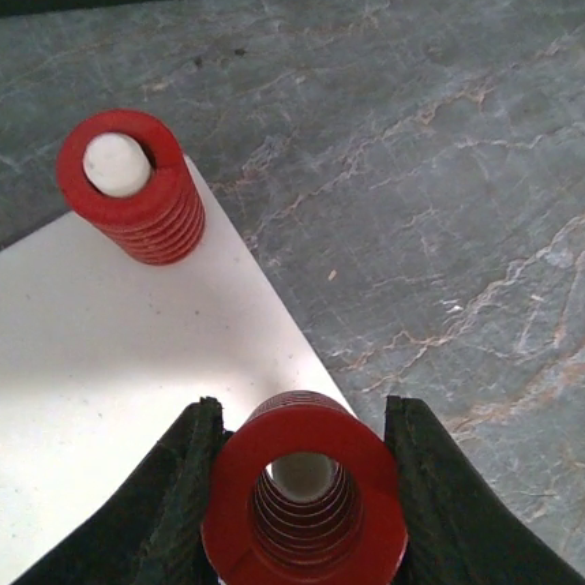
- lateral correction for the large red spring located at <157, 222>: left
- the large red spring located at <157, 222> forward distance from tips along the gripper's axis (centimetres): 5
